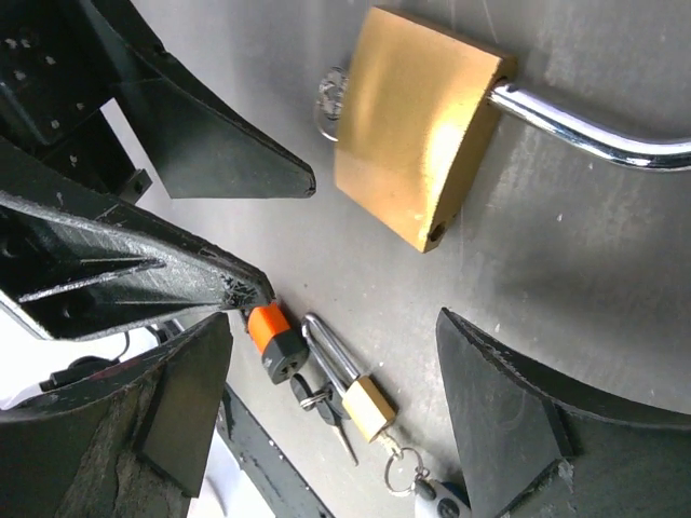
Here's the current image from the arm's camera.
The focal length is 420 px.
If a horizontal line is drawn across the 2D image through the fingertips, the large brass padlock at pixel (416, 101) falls above it.
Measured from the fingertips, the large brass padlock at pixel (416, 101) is 7.6 centimeters away.
